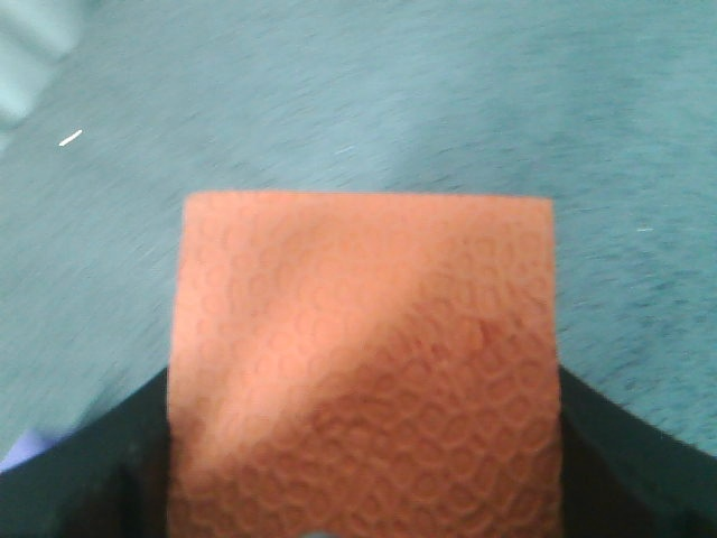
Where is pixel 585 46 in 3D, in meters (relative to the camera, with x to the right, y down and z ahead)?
(0.141, -0.124, 0.347)

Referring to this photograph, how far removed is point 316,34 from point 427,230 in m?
0.358

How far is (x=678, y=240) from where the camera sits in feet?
0.972

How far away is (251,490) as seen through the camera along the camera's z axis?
0.080m

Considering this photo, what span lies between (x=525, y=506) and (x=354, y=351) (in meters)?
0.033

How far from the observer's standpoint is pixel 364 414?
0.081m

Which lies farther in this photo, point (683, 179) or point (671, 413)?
point (683, 179)

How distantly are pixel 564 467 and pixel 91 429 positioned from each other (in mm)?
68

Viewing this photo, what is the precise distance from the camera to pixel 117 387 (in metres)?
0.360

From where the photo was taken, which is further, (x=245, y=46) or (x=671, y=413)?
(x=245, y=46)

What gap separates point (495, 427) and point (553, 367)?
13 millimetres

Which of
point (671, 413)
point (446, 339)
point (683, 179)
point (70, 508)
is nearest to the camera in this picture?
point (70, 508)

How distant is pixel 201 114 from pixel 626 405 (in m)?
0.337

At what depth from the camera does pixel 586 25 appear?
13.81 inches

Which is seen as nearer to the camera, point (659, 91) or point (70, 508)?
point (70, 508)

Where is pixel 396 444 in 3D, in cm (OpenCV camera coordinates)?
(0.5, 2.9, 8.1)

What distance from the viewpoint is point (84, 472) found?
68mm

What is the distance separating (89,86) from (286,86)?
0.177 meters

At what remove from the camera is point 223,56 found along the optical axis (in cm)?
42.5

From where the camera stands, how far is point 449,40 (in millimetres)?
374

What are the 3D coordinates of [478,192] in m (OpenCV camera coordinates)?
(0.073, -0.032, 0.335)

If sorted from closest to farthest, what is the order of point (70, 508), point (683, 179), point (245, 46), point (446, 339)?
point (70, 508) → point (446, 339) → point (683, 179) → point (245, 46)

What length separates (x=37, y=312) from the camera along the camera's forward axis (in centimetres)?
39.6
